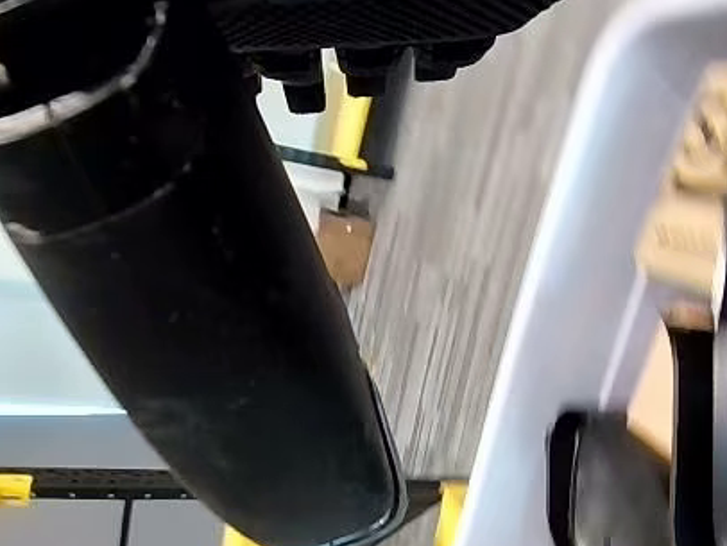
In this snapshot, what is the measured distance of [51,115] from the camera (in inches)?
1.87

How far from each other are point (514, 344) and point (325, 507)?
38.0 centimetres

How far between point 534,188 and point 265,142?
1.192 m

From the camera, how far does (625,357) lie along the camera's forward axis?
0.440 metres

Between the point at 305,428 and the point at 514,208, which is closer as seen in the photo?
the point at 305,428

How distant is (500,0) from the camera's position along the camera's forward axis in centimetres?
6.6

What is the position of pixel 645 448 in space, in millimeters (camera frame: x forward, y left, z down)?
(415, -197, 123)

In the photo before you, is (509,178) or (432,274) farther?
(432,274)

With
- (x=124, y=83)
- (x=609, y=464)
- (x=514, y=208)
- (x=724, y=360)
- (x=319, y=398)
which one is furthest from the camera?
(x=514, y=208)

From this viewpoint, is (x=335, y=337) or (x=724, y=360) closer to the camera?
(x=335, y=337)

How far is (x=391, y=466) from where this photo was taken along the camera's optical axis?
9.6 cm

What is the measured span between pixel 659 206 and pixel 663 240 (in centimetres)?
2.7

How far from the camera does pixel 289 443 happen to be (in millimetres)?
78

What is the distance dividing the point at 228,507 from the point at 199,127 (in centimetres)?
5.9

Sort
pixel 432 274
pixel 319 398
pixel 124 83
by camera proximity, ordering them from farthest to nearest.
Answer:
pixel 432 274
pixel 319 398
pixel 124 83

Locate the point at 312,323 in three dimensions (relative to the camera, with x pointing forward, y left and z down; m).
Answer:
(0.073, 0.007, 0.007)

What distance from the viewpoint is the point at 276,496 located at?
3.26 inches

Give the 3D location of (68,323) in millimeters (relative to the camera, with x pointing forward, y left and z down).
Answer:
(63, 36, 6)

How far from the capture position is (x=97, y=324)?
0.201ft

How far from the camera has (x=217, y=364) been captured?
0.067 m

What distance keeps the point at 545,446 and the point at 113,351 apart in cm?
44.5

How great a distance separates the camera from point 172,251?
0.188ft

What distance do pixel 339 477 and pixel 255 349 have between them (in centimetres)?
2.9
